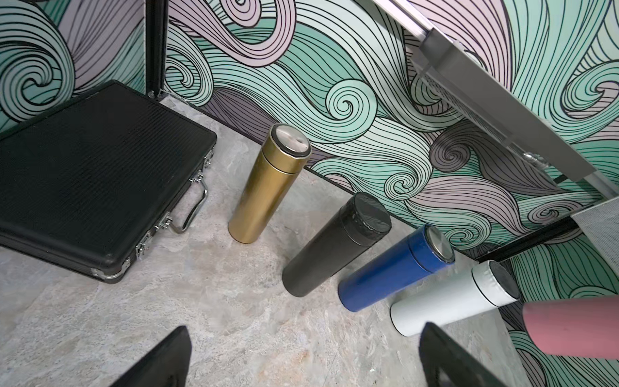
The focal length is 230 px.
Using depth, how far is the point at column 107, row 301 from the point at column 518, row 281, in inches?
Roughly 43 inches.
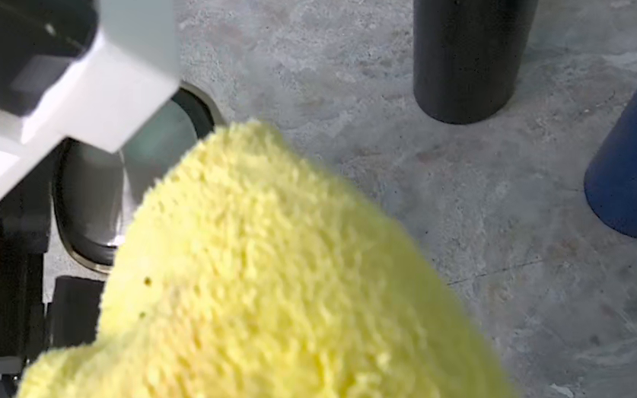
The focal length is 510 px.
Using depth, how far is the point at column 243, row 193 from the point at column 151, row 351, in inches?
Roughly 1 inch.
